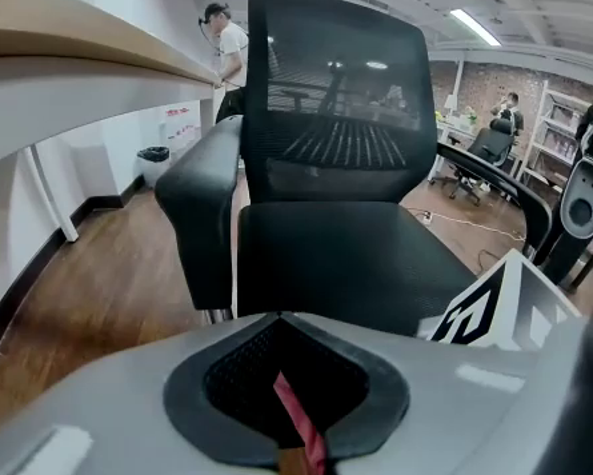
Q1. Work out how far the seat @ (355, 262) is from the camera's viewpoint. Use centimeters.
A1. around 38.2 cm

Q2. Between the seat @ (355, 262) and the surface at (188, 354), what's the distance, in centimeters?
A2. around 35.4 cm

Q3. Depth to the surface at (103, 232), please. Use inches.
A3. around 35.0 in

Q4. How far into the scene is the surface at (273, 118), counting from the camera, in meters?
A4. around 0.352 m

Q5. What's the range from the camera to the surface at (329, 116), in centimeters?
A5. around 39.4 cm

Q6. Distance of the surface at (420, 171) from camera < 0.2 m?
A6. no

